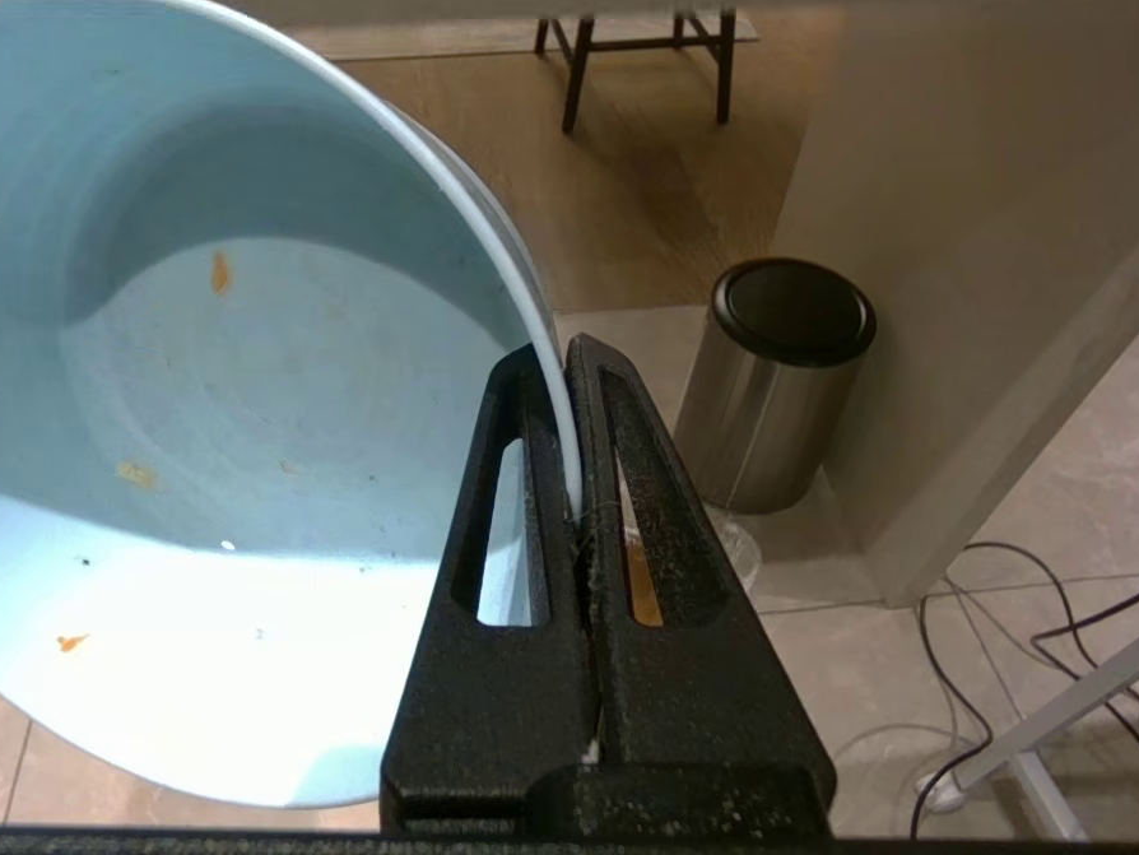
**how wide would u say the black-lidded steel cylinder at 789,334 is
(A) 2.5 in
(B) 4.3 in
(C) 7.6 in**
C

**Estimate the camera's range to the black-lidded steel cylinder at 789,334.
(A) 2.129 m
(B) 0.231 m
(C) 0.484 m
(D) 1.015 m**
D

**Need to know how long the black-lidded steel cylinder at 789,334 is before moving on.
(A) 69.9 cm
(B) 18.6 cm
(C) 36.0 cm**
C

